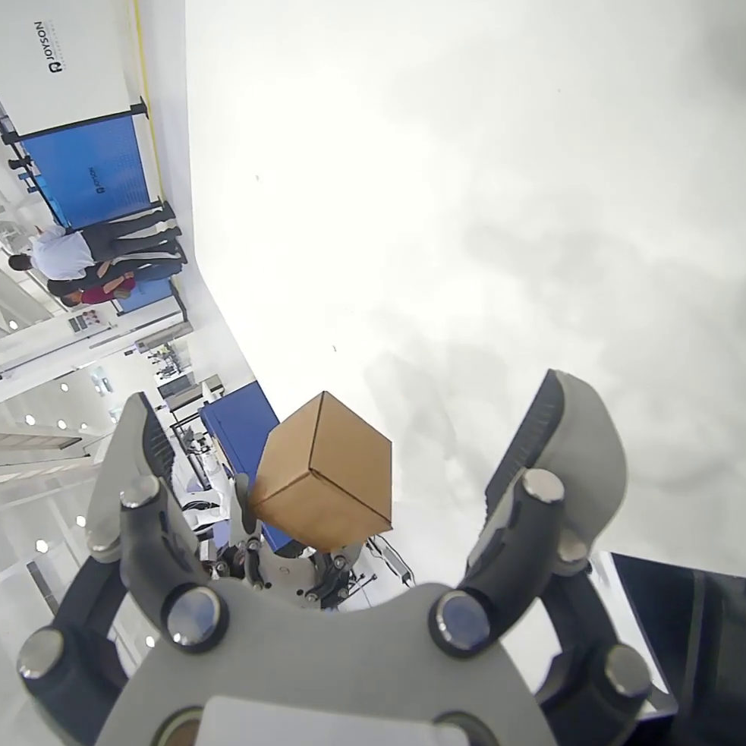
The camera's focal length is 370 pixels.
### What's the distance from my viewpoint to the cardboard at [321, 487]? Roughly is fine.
Approx. 0.25 m

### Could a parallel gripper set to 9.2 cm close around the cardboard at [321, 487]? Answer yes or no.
No

